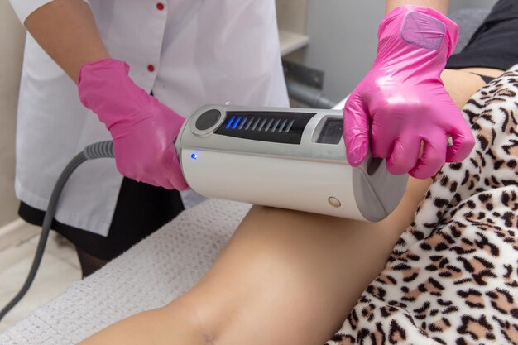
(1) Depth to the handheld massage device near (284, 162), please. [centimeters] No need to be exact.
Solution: 86 centimeters
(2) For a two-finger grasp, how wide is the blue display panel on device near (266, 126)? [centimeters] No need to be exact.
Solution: 3 centimeters
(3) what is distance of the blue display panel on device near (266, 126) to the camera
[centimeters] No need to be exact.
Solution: 89 centimeters
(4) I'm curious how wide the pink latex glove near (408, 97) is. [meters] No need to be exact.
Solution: 0.11 meters
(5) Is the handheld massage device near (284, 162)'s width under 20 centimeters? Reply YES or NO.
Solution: YES
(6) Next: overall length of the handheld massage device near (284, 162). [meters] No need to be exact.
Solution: 0.26 meters
